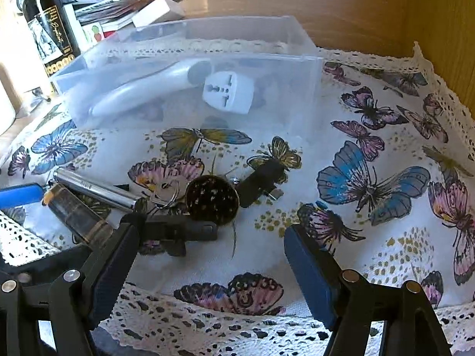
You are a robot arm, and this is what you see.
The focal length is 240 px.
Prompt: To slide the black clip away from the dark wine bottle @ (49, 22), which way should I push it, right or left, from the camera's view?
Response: right

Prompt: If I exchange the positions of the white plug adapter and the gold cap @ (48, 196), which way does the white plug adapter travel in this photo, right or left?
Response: left

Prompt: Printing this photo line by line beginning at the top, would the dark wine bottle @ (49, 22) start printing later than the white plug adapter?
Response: no

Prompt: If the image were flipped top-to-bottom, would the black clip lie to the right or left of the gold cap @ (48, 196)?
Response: right

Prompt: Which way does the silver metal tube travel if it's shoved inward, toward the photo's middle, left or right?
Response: right

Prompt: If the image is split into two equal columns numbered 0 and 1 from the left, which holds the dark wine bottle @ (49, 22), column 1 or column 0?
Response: column 0

